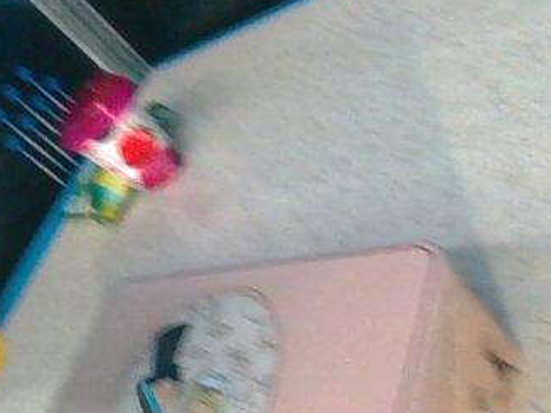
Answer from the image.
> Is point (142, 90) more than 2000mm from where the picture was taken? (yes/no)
no
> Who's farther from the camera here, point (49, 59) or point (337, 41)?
point (49, 59)
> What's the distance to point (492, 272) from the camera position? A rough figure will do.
368mm
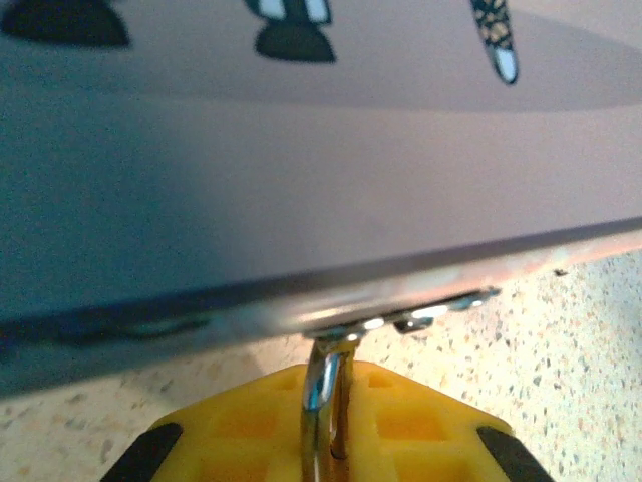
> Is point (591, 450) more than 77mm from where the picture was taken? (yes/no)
yes
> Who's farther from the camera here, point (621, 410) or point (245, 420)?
point (621, 410)
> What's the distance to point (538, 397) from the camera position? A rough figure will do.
151mm
